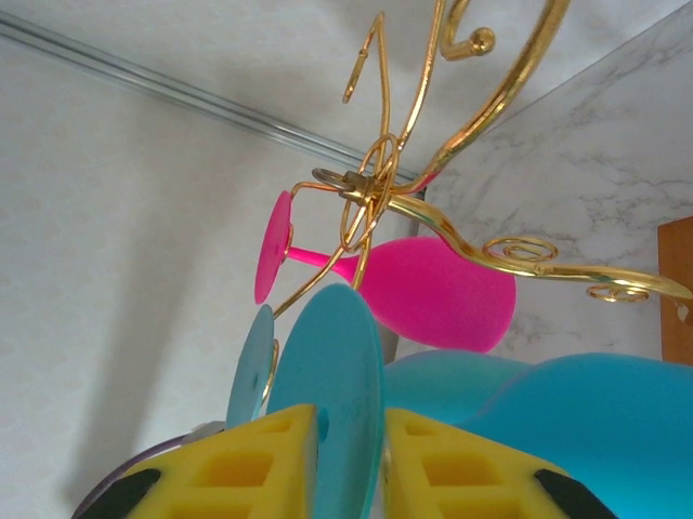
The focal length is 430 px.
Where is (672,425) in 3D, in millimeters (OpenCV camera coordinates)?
(97, 48, 126)

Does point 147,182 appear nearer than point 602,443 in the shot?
No

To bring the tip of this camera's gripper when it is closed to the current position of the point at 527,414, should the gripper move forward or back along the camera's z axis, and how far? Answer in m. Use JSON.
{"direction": "forward", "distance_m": 0.043}

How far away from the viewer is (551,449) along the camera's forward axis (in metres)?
0.126

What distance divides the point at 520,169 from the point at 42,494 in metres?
0.874

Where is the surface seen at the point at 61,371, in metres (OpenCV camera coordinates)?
(-0.459, 0.175, 0.679)

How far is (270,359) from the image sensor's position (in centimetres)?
18.9

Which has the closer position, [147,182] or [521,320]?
[521,320]

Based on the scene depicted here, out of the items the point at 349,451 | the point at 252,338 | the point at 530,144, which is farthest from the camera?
the point at 530,144

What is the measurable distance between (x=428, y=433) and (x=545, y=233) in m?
0.522

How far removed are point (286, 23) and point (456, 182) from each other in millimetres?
395

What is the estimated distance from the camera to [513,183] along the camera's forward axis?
2.053 feet

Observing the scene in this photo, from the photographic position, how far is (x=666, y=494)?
0.387 feet

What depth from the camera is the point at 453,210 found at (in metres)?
0.771

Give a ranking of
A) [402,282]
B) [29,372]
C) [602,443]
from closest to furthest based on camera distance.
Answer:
[602,443] < [402,282] < [29,372]

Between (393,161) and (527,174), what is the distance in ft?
1.571

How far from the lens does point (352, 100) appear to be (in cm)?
72.6

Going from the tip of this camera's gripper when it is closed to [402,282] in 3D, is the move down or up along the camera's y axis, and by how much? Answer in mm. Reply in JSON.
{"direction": "up", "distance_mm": 22}

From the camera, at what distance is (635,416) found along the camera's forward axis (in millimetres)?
128

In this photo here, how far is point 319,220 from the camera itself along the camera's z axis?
2.919ft

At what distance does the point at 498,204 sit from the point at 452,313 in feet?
1.304

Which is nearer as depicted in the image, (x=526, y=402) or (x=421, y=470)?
(x=421, y=470)

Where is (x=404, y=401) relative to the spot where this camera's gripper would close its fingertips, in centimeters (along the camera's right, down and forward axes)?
(2.9, 3.4, 12.0)

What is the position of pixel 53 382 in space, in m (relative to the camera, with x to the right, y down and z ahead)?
(-0.467, 0.190, 0.674)

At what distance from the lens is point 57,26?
70.3 cm

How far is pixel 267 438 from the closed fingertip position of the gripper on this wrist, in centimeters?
2.4

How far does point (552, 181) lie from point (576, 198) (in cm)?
5.4
